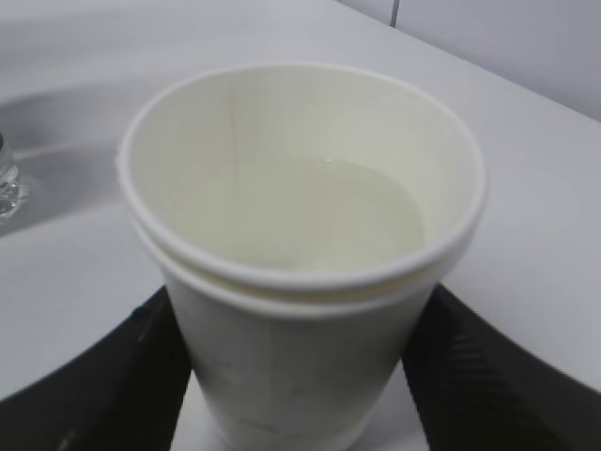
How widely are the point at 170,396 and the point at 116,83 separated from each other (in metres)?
0.30

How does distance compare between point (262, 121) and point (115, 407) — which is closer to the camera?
point (115, 407)

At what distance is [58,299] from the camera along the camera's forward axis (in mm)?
176

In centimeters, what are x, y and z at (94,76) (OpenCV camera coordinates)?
(-15.8, -10.0, 35.2)

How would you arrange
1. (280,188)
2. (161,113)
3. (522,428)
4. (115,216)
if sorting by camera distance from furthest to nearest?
(115,216), (280,188), (161,113), (522,428)

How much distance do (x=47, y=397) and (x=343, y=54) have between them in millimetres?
370

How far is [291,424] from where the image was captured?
10.6cm

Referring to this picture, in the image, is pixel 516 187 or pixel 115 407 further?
pixel 516 187

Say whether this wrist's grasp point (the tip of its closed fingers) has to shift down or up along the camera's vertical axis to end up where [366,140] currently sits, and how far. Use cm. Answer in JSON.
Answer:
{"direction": "up", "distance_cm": 4.3}

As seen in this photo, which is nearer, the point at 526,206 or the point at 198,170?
the point at 198,170

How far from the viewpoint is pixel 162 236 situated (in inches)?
2.77

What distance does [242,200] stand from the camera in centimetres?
12.9

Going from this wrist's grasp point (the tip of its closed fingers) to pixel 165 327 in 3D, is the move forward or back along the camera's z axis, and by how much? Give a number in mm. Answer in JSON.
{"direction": "back", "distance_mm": 25}

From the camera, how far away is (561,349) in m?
0.16

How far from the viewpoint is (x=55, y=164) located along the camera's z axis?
0.829 feet

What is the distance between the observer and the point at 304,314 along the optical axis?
70 mm

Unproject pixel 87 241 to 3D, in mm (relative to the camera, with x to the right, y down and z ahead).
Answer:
(-93, 15, 202)

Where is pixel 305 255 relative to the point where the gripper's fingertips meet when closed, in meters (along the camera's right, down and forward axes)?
(0.002, -0.011, 0.017)

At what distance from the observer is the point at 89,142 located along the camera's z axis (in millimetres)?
272

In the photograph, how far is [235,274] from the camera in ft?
0.22

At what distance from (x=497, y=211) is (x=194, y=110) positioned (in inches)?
6.56

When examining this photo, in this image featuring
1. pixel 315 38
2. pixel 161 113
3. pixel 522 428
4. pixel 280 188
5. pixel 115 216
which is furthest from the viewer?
pixel 315 38

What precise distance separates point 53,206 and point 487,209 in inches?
8.21

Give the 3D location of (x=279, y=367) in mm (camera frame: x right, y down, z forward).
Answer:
(-4, 29, 84)

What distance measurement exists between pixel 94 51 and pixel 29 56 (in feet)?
0.17

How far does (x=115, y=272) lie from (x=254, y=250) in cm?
8.1

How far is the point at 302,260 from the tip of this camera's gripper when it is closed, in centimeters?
1.9
